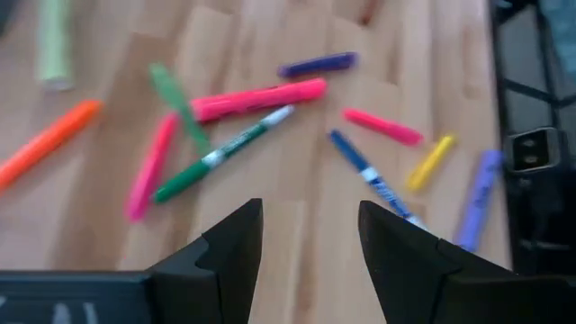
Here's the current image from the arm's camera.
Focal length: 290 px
Query: How far forward along the tool axis does the pink marker seen at 261,97 sit relative to the gripper's fingertips?
Options: 15.8cm | 5.4cm | 7.7cm | 11.0cm
Result: 15.8cm
Query: tool tip to the blue marker seen at 369,171, distance please
Options: 17.3cm | 49.7cm | 35.0cm | 24.6cm
Result: 17.3cm
Query: I need to center on the green marker seen at 220,157. Shift left or right?
Options: right | left
Result: left
Query: Tell me the sideways offset of the pink marker seen at 261,97 relative to the end effector.
Options: right 3.5cm | left 3.5cm
Result: left 3.5cm
Query: Would a 20cm advance of the TCP along its approach vector fall short of the green marker seen at 220,157?
Options: No | Yes
Result: No
